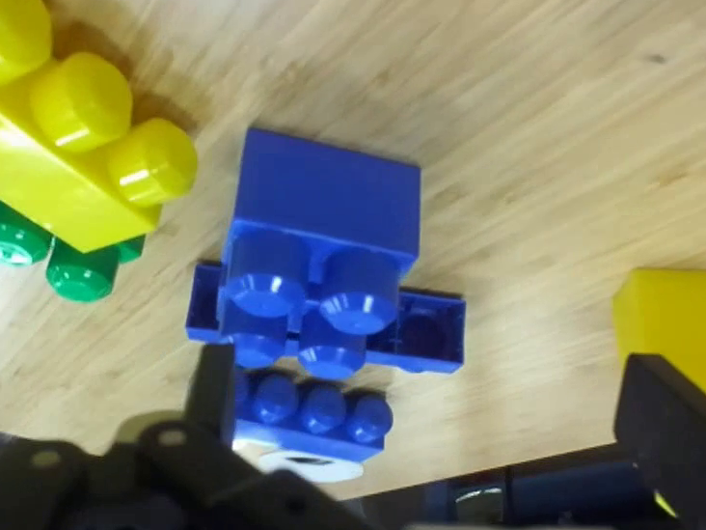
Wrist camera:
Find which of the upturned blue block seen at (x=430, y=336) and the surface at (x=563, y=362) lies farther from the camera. The surface at (x=563, y=362)
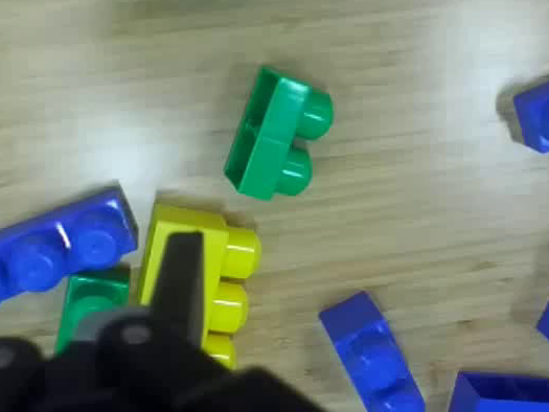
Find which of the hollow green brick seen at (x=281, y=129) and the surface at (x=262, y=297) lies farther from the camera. The surface at (x=262, y=297)
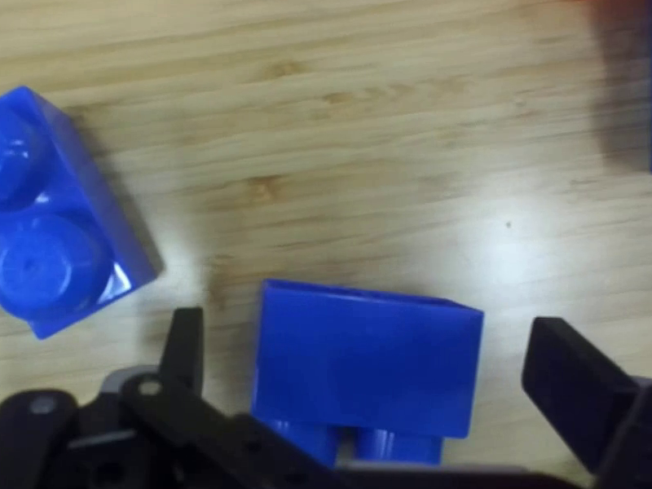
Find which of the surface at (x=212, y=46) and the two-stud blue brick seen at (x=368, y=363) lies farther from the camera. The surface at (x=212, y=46)
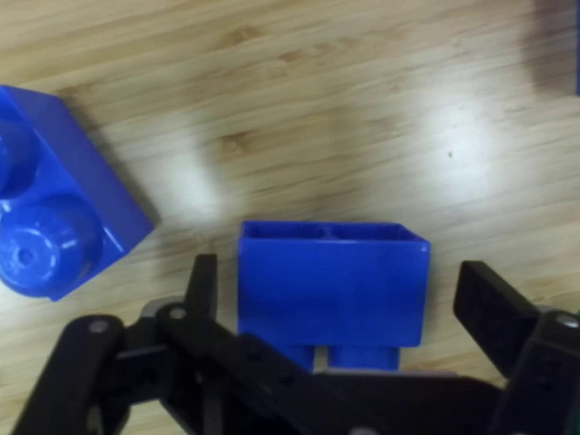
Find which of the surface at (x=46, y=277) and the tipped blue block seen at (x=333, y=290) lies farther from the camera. The tipped blue block seen at (x=333, y=290)
